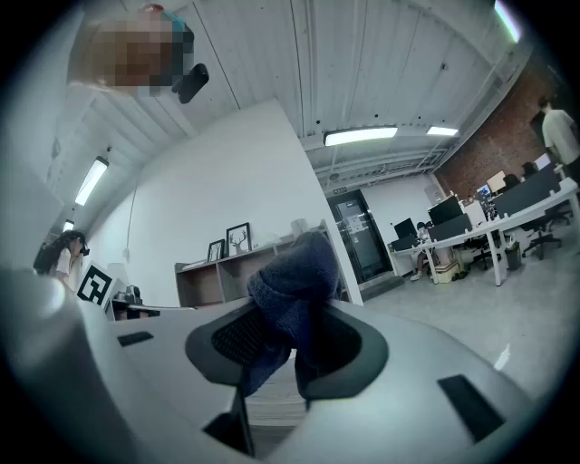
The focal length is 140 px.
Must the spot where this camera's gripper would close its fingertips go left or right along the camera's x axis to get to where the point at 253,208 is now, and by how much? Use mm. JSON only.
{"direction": "left", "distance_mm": 230}

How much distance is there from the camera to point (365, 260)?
10.316 feet

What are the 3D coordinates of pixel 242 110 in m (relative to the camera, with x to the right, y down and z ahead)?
(-0.553, -1.376, 1.232)

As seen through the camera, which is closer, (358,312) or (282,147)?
(358,312)

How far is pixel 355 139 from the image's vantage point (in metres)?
1.578

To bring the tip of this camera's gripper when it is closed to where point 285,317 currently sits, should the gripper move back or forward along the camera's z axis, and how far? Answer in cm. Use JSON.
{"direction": "back", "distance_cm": 2.4}

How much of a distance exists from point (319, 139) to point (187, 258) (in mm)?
2287

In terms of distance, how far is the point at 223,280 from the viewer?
2.086ft

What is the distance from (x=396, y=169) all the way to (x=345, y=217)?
2.163 m

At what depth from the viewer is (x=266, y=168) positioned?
0.926 metres

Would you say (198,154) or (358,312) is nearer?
(358,312)

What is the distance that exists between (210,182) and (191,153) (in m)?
0.587

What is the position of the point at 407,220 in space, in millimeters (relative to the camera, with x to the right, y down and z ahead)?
(2503, -185, 2401)

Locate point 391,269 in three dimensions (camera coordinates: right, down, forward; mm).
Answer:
(2578, 1035, 2969)

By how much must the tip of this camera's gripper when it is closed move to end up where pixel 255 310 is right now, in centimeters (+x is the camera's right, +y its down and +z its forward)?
(-1.7, 0.2, -2.4)

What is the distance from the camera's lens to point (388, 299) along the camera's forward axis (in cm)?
225.0

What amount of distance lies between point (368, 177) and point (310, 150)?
2125 mm

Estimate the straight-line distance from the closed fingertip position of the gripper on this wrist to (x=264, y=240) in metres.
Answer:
0.572

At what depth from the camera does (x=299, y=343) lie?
7.9 centimetres

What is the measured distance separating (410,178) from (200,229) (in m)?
5.398

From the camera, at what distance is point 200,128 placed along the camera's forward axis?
1.254 metres

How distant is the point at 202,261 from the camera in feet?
2.449

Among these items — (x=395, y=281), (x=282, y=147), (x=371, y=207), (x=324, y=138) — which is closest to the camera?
(x=282, y=147)

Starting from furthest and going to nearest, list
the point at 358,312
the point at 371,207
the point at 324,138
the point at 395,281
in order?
the point at 371,207
the point at 395,281
the point at 324,138
the point at 358,312

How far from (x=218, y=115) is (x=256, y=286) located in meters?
2.048

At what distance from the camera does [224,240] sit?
2.623ft
